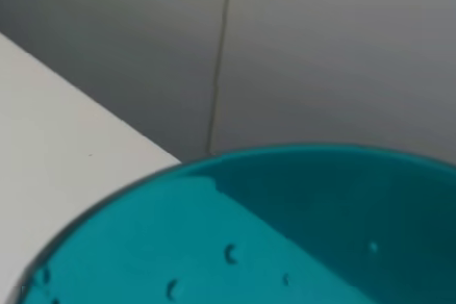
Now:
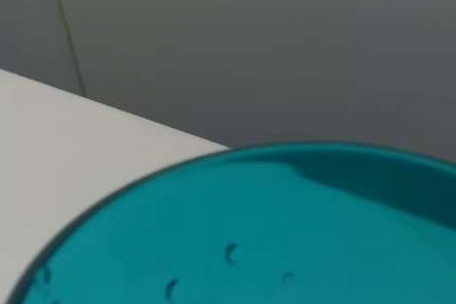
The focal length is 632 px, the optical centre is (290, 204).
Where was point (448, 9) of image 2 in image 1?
out of view
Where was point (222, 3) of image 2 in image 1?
[355, 137]
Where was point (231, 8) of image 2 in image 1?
[361, 143]
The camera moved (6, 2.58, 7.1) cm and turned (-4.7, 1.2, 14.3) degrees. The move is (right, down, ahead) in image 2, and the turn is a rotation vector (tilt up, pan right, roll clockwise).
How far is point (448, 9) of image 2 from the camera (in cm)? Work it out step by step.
Match in image 1: out of view, so can't triangulate
Depth by eye ≈ 32.4 cm
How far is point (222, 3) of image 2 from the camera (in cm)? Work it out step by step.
Match in image 1: (355, 137)
Lens distortion: small
Corrected for the turn = (355, 137) rotated by (4.7, -1.2, -14.3) degrees = (317, 72)
Shift in x = 317 - 222 = 95 px
Pixels from centre = 317 - 290 = 27 px
Depth = (focal length · move right - pixels from centre · move ahead) / shift = (632 · 6 - 27 · 7.1) / 95 = (3792 - 191.7) / 95 = 3600.3 / 95 = 37.9 cm
